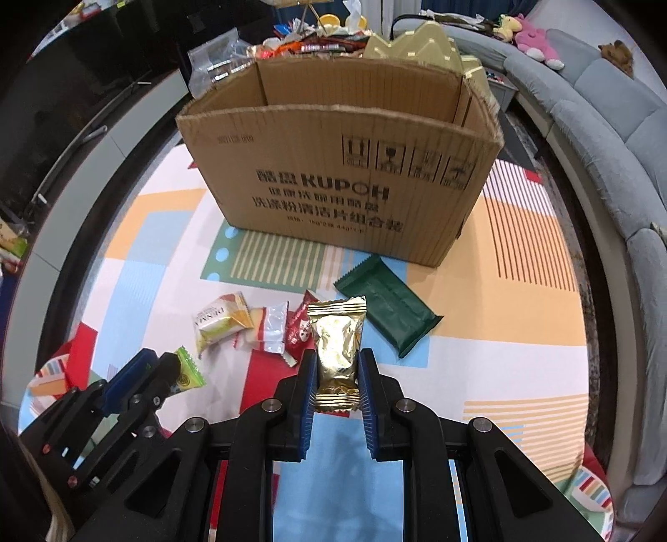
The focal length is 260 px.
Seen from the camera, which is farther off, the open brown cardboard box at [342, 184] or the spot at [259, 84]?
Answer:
the spot at [259, 84]
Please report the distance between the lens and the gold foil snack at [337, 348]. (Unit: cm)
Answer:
11.5 cm
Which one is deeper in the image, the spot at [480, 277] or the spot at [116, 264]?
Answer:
the spot at [116, 264]
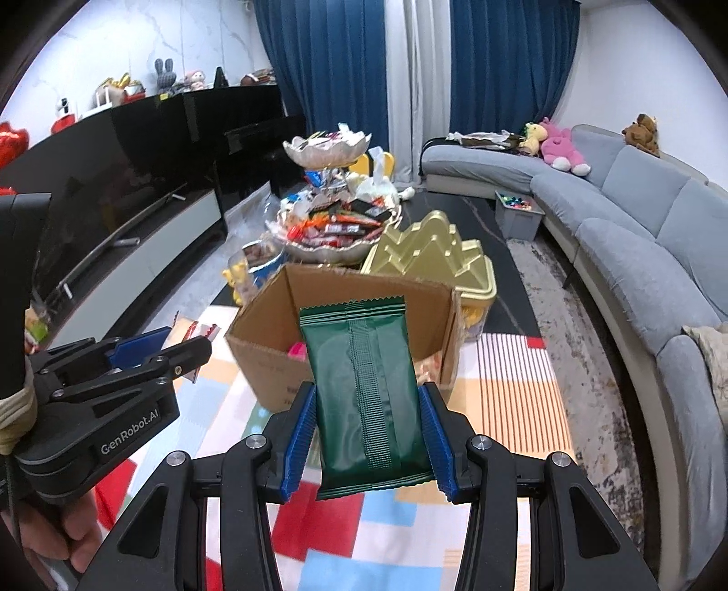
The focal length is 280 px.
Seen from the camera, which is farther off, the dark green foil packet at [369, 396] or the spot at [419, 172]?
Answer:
the spot at [419, 172]
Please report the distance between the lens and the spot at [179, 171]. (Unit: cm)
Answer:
139.3 cm
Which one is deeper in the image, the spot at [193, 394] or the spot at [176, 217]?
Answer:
the spot at [176, 217]
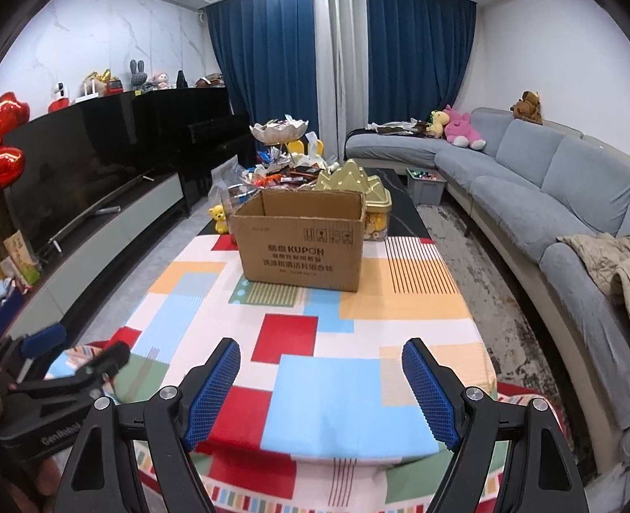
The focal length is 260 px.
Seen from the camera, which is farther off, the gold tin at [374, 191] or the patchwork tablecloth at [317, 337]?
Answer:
the gold tin
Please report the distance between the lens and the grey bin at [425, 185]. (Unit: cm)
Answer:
171.2 cm
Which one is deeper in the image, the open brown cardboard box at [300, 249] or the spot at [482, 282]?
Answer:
the spot at [482, 282]
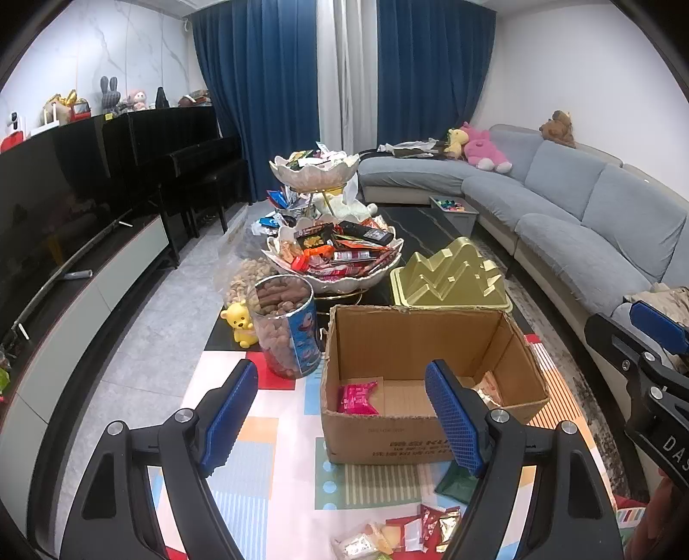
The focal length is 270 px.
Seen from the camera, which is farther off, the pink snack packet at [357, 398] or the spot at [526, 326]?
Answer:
the spot at [526, 326]
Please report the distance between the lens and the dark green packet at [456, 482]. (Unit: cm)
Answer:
25.2 cm
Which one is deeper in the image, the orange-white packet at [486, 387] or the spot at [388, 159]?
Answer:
the spot at [388, 159]
